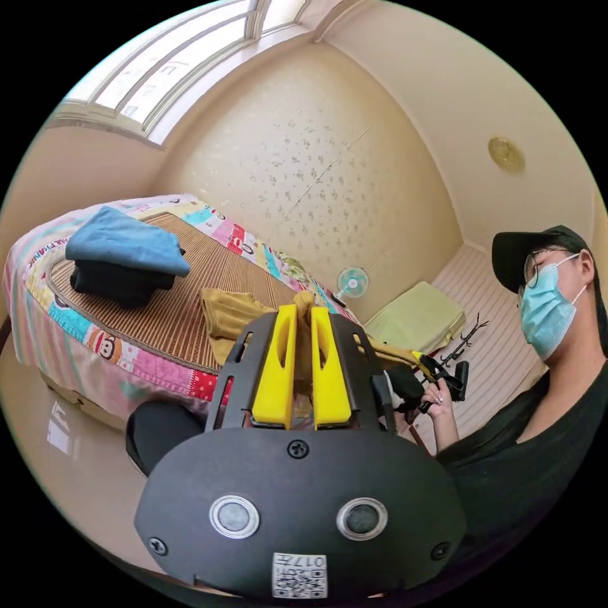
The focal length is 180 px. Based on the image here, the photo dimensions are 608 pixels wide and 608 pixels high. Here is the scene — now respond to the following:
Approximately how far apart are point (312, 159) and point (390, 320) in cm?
234.2

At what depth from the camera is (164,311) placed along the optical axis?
0.351 m

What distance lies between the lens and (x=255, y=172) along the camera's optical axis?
1.329 metres

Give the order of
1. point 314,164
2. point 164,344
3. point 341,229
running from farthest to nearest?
point 341,229 → point 314,164 → point 164,344

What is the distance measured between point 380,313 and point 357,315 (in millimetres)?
446

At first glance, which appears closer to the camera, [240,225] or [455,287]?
[240,225]

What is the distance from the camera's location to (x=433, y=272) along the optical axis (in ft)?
8.447

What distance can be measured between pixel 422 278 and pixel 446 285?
1.514 feet

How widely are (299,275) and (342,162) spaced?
4.207 ft

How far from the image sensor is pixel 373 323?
2.677 meters

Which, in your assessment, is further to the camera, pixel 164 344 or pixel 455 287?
pixel 455 287

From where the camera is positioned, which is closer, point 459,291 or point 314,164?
point 314,164

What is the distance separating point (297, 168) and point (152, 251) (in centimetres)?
169.2

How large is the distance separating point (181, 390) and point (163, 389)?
3.6 centimetres

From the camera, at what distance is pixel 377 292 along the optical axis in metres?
2.463

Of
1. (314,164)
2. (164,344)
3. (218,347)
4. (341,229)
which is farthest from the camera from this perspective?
(341,229)

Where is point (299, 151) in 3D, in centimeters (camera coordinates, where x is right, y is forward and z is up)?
(-6.7, 130.2, 151.6)

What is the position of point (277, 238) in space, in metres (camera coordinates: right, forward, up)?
(-0.292, 1.728, 0.731)

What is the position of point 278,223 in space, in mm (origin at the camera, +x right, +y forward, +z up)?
(-272, 1650, 865)

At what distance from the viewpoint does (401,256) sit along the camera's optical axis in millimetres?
2244

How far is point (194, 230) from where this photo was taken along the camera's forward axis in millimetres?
811

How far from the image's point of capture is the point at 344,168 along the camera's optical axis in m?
1.480

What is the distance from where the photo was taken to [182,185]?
1180 millimetres
